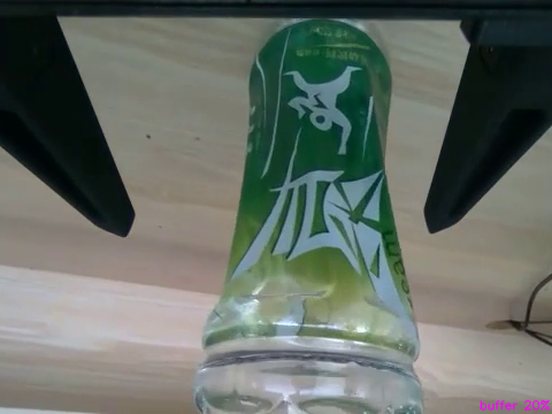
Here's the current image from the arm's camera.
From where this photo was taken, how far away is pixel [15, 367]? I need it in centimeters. 42 centimeters
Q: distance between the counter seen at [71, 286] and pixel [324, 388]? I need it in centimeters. 47 centimeters
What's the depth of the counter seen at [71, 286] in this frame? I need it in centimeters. 48 centimeters
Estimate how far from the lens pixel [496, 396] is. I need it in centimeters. 54 centimeters
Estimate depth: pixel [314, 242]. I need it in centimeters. 11 centimeters
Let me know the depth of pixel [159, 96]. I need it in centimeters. 25 centimeters
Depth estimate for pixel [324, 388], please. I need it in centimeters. 9 centimeters
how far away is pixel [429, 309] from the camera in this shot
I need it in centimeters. 52 centimeters
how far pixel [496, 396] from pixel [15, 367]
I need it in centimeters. 63 centimeters
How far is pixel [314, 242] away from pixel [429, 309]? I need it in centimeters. 49 centimeters
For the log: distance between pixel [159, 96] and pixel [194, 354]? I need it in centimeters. 33 centimeters
